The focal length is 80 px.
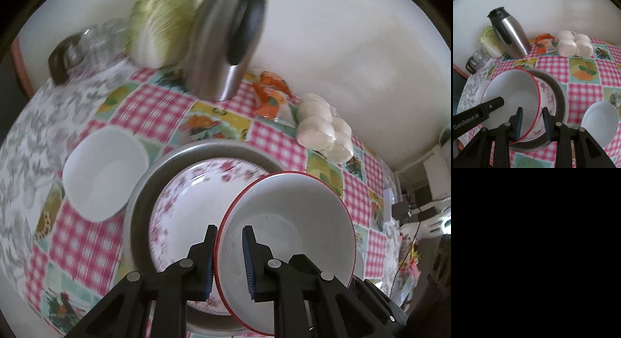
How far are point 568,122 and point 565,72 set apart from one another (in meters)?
0.16

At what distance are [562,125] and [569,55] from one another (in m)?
0.28

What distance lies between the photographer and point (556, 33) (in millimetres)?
396

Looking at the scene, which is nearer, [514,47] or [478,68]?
[514,47]

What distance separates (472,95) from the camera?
364 millimetres

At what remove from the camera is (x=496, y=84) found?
13.2 cm

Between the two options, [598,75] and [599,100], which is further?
[598,75]

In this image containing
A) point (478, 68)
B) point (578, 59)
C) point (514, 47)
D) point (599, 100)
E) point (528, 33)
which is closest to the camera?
point (599, 100)

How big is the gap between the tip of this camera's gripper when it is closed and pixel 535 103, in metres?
0.01

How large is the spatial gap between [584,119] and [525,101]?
136 millimetres

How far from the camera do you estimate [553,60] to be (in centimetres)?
30.0

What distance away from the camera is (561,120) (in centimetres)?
14.8

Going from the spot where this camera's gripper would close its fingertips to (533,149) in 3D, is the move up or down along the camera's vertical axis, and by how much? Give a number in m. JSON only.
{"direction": "down", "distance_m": 0.093}

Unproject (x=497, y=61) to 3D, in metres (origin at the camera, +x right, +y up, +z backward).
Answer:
(-0.243, 0.147, -0.435)

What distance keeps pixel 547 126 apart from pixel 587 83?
21.5cm

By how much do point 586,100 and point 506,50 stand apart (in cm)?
38.8

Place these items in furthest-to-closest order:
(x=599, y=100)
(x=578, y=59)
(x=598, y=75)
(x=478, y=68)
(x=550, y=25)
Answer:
(x=478, y=68) > (x=550, y=25) > (x=578, y=59) > (x=598, y=75) > (x=599, y=100)

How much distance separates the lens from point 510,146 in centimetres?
13.6

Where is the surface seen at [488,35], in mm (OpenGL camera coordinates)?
(-232, 247, -282)

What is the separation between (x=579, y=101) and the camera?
0.672 feet

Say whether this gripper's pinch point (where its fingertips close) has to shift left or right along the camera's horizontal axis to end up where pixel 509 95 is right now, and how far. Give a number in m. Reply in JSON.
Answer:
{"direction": "left", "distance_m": 0.047}

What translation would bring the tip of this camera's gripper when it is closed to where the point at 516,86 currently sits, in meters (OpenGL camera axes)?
(-0.031, 0.041, -0.015)

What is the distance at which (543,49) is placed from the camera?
0.31m

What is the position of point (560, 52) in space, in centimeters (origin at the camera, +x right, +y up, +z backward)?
(9.1, 12.0, -27.6)

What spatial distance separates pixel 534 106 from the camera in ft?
0.43

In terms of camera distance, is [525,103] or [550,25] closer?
[525,103]

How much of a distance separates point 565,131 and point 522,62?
0.33m
